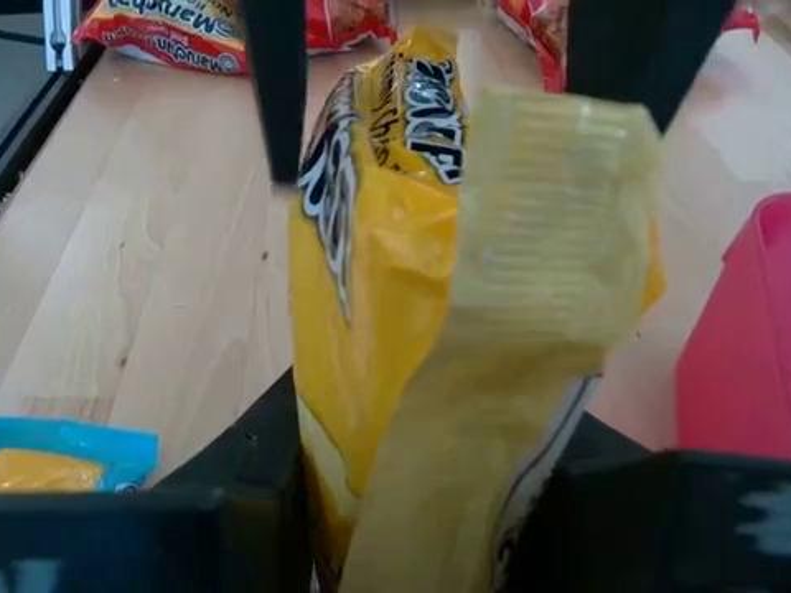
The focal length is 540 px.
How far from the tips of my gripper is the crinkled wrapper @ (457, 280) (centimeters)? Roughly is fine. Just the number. 6
